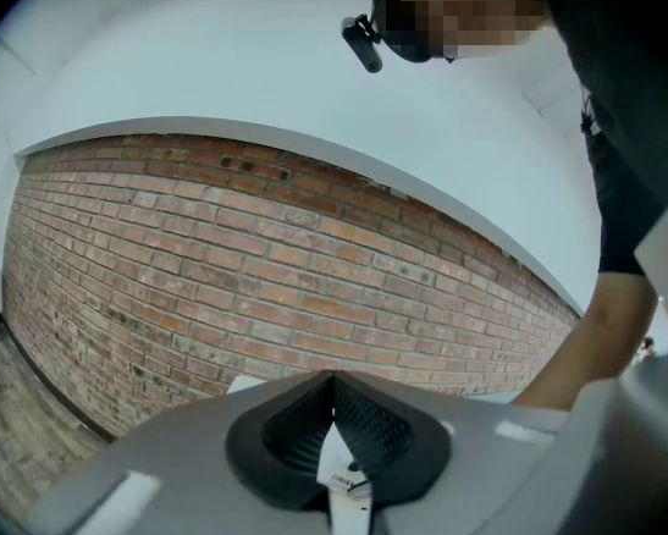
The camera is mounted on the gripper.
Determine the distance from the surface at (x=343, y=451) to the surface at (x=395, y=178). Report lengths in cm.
approx. 67.5 centimeters
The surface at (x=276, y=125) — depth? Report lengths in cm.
approx. 37.0 centimeters
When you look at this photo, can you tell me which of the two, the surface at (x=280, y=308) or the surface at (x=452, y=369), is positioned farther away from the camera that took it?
the surface at (x=452, y=369)
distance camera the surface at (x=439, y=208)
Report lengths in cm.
approx. 53.4 centimeters
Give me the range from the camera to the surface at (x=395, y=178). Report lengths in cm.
approx. 46.7 centimeters
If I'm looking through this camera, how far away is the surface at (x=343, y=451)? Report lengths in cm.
approx. 28.5 centimeters
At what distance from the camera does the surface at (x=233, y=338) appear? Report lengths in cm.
approx. 45.9 centimeters
